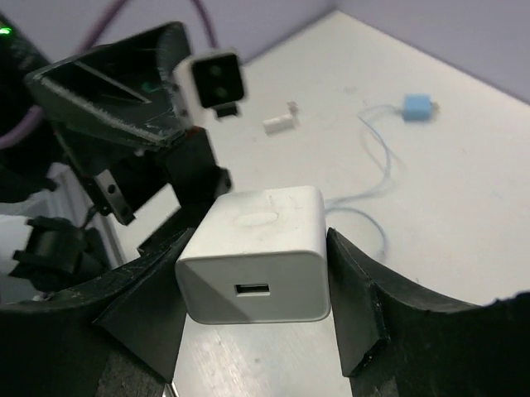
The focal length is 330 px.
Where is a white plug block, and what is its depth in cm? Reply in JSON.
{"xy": [251, 266], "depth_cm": 10.8}
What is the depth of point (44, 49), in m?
0.54
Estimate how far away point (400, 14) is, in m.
0.65
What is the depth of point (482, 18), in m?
0.52
